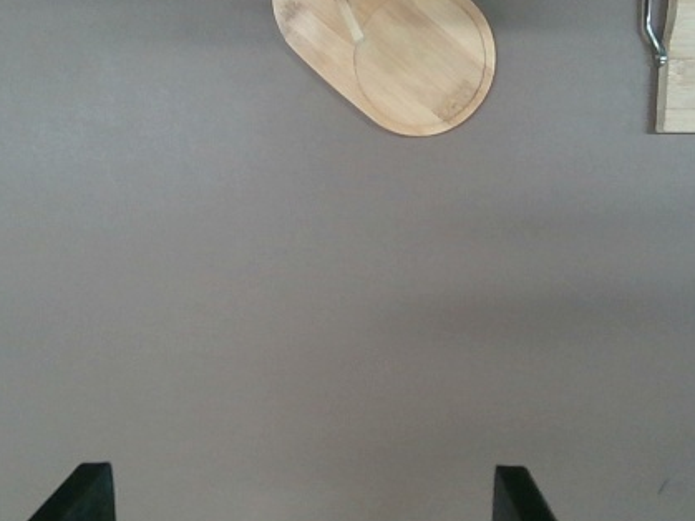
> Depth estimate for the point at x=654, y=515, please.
about 66.6 cm
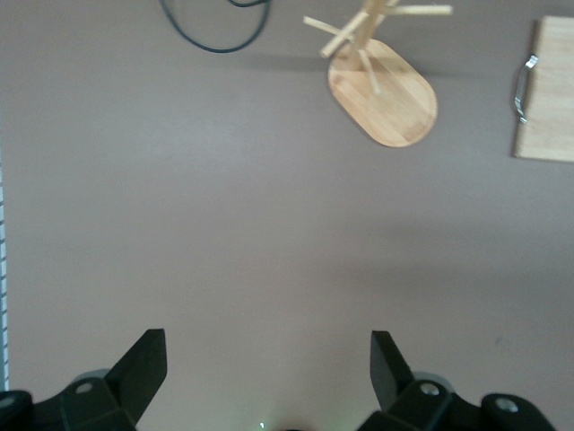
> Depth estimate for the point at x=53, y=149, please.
about 69.6 cm
